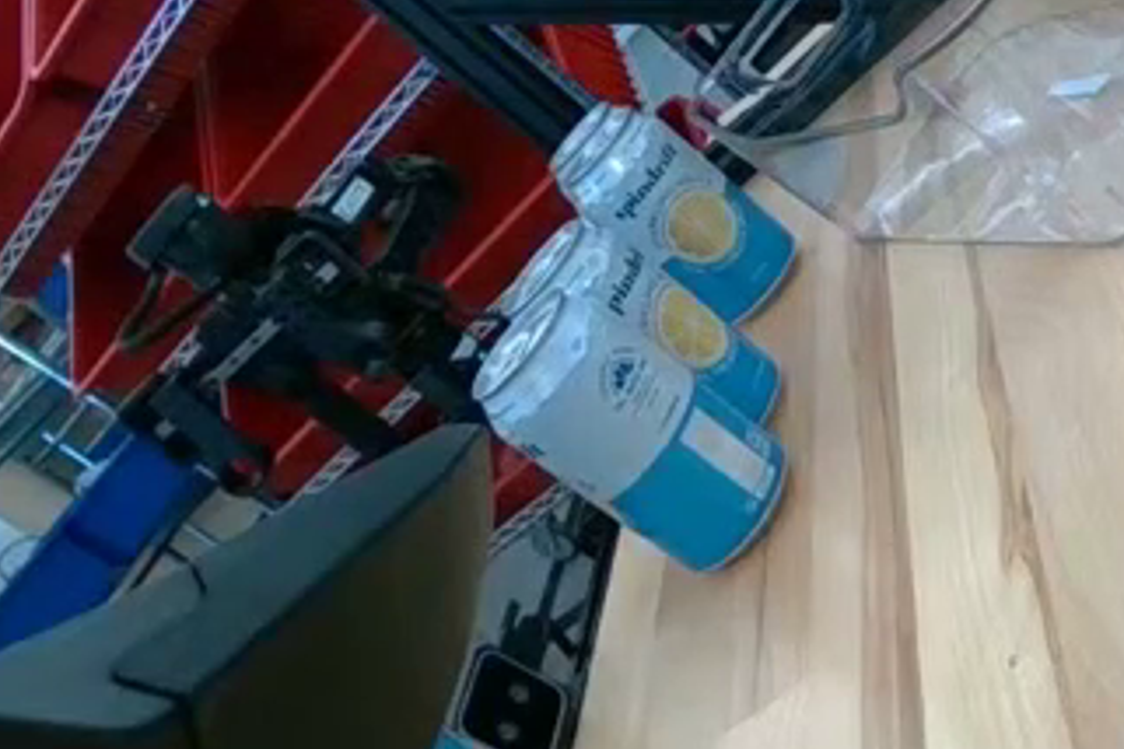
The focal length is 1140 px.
<question>The blue tab can @ (590,264) stays where it is. Does the silver-topped soda can @ (604,407) need to move up or down in the image to get there?</question>
<answer>up</answer>
<question>Does the silver-topped soda can @ (604,407) measure narrower than 10 cm? Write 1 for yes and 0 for no.</question>
<answer>1</answer>
